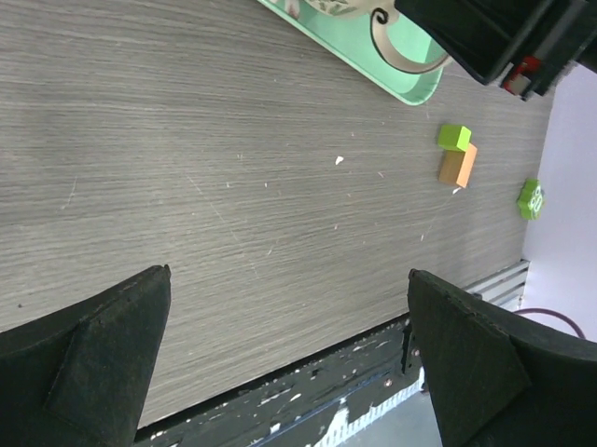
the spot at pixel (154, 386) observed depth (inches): 11.4
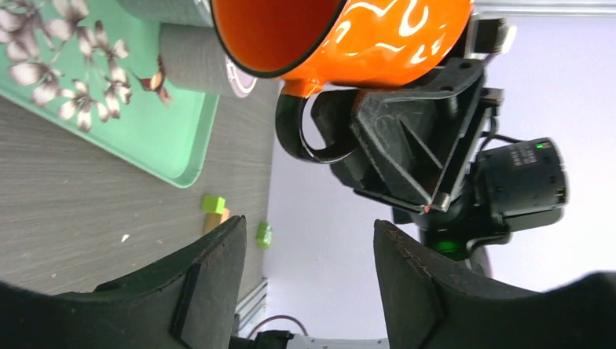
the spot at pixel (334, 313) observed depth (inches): 33.9
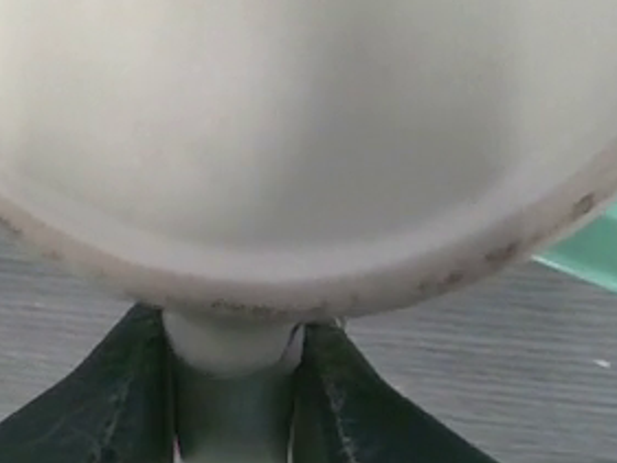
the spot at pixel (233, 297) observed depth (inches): 3.8
